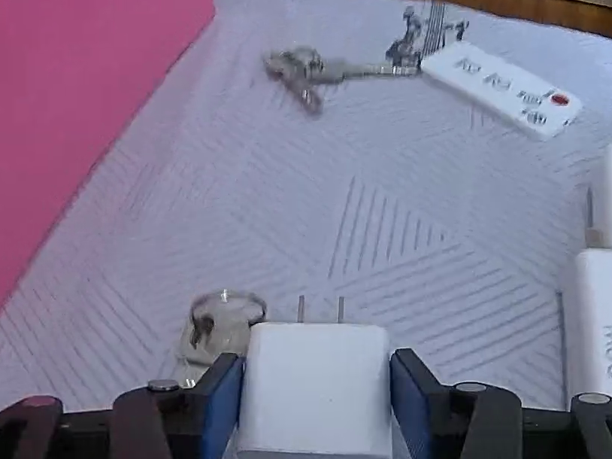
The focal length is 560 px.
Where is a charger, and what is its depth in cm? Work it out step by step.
Pixel: (315, 406)
Endpoints: (242, 396), (389, 404)
Span in pixels = √((389 - 242)² + (404 - 396)²) = 147 px
Physical span ≈ 3.4 cm
Depth = focal length × physical span / span in pixels = 560 × 3.4 / 147 = 13.0 cm
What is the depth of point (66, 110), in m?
0.236
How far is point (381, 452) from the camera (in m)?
0.118
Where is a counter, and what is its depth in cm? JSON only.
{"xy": [398, 229], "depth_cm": 22.4}
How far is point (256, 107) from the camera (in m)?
0.285
